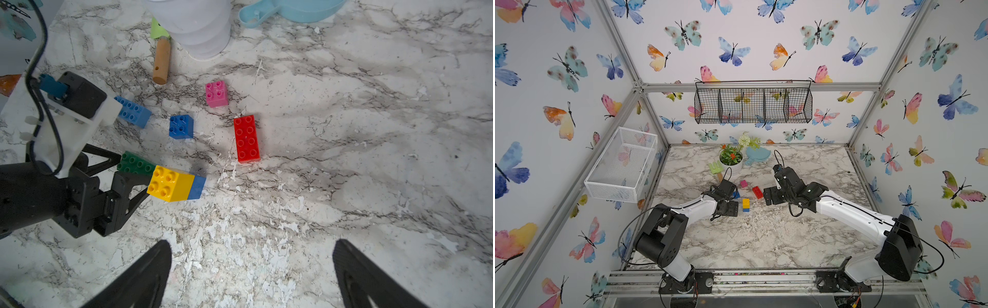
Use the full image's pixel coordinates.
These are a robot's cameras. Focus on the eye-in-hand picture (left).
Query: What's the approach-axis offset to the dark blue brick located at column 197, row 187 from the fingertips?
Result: Around 140 mm forward.
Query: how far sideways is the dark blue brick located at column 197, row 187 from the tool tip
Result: Around 74 mm to the left.
